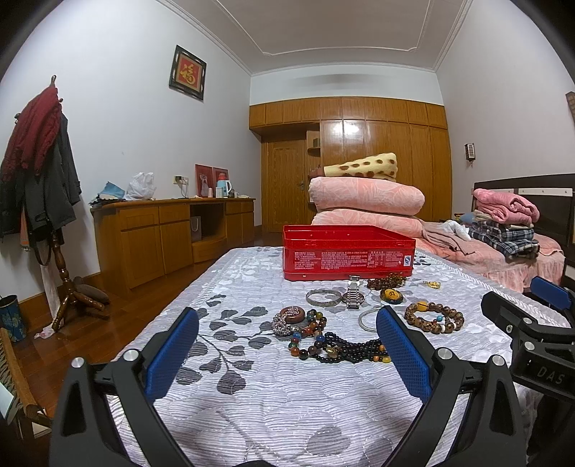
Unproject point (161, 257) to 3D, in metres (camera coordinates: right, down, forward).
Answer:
(-1.008, 0.099, 1.556)

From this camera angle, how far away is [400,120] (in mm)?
2926

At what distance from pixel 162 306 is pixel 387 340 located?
1457 millimetres

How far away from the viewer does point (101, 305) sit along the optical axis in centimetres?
98.5

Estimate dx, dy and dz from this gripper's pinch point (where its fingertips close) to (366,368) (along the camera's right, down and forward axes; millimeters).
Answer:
(64, 66, 21)

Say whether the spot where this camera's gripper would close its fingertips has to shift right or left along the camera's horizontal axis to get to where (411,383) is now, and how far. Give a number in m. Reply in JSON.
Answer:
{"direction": "right", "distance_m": 0.049}

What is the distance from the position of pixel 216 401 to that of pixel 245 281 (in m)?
0.247

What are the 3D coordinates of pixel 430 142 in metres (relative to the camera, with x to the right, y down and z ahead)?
(2.403, -1.716, 2.846)

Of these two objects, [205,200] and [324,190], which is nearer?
[324,190]

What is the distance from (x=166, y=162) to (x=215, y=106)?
1331 mm

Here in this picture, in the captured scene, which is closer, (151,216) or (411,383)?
(411,383)

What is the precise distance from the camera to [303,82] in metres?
3.254

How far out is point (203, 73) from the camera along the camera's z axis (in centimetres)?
221.0

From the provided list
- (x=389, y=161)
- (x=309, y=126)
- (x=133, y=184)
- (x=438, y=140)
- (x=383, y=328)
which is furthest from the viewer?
(x=309, y=126)

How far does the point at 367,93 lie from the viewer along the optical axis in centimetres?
299.9

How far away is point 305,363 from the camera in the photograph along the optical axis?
165 mm

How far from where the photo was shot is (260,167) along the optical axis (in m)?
4.276

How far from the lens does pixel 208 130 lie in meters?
2.605

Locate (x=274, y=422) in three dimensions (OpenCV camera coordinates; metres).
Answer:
(-0.008, 0.109, 0.103)

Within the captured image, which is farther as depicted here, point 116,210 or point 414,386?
point 116,210

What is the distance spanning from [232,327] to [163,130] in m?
2.471

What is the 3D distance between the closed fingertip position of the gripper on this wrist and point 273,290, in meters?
0.195

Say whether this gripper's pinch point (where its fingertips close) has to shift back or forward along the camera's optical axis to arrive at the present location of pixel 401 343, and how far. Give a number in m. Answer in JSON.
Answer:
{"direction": "back", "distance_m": 0.052}

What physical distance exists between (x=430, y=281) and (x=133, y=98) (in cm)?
251.2

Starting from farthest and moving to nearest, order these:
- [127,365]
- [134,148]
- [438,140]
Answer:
1. [438,140]
2. [134,148]
3. [127,365]

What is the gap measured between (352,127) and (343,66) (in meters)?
1.369

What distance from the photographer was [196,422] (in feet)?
0.311
